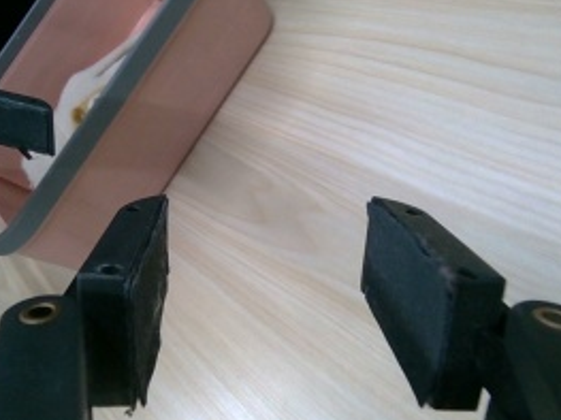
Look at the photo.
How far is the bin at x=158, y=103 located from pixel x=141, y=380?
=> Roughly 24.5 cm.
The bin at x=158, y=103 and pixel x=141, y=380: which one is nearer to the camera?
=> Pixel x=141, y=380.
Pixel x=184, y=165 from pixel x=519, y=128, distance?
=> Roughly 21.0 cm.
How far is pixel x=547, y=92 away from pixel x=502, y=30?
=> Roughly 4.7 cm.
